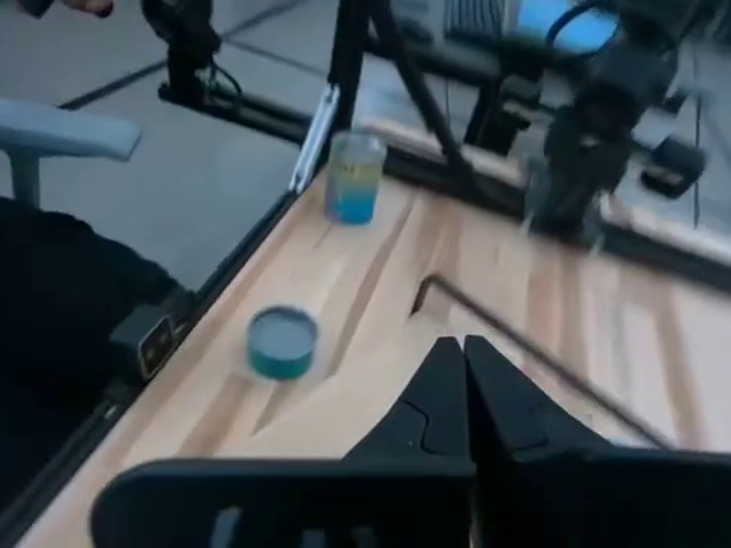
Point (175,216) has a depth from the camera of 196.6 centimetres.
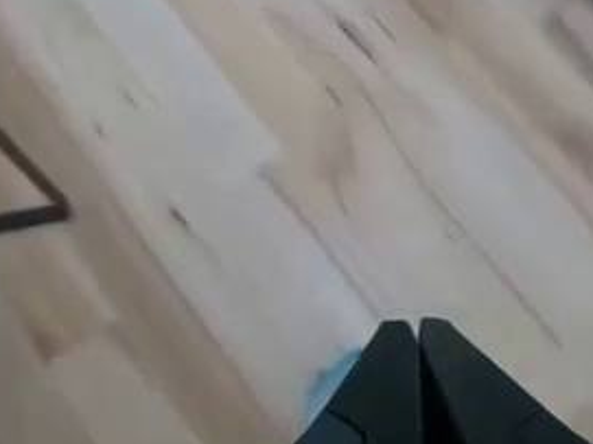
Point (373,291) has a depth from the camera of 39.4 centimetres.
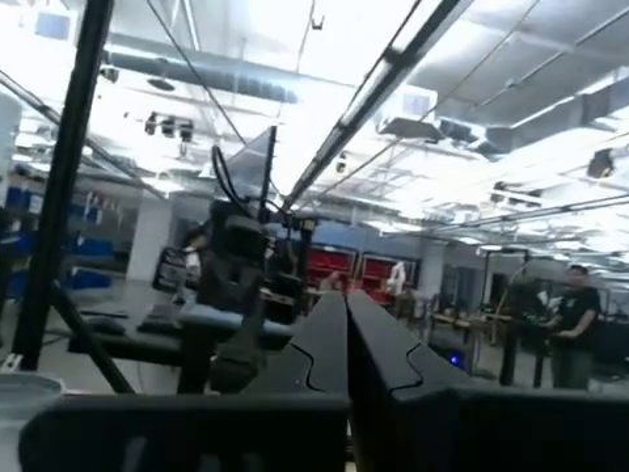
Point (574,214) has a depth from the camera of 548.4 centimetres.
